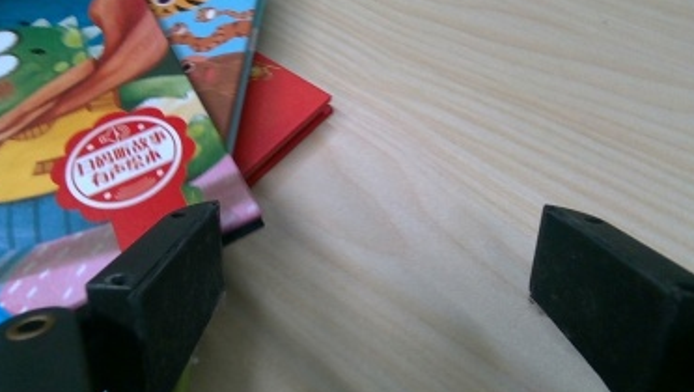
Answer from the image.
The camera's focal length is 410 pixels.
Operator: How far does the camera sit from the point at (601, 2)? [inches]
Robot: About 7.7 inches.
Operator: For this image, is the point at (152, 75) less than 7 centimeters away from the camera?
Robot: No
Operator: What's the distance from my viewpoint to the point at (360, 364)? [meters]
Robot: Close to 0.116 meters.
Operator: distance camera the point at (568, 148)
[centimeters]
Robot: It's about 15.3 centimeters away.
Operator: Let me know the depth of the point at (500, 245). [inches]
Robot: Estimated at 5.3 inches.
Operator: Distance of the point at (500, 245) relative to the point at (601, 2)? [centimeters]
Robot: approx 14.3 centimeters
